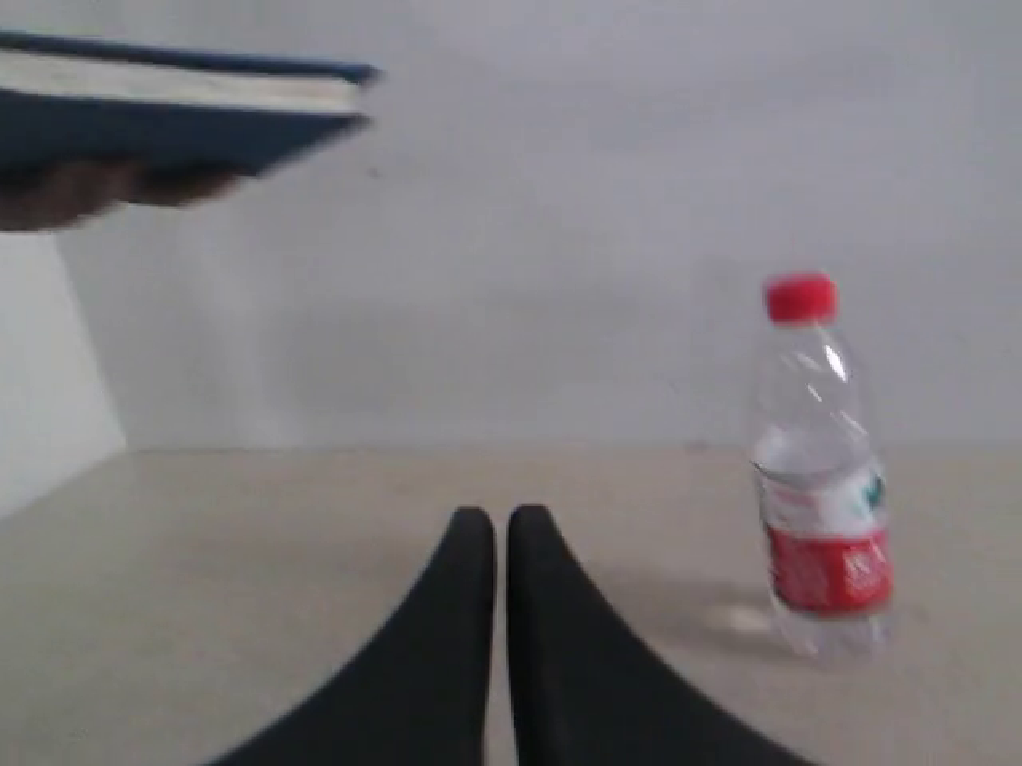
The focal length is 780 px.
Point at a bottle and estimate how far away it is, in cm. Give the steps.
Position in the image: (821, 485)
Edges: (788, 277), (847, 656)
Apparent size = √((847 - 788)² + (656 - 277)²) = 384 px
Physical size ≈ 21.6 cm
Depth = focal length · physical size / apparent size = 780 · 21.6 / 384 = 43.9 cm
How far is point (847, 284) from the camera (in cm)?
62.4
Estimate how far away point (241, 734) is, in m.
0.510
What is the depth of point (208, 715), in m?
0.538
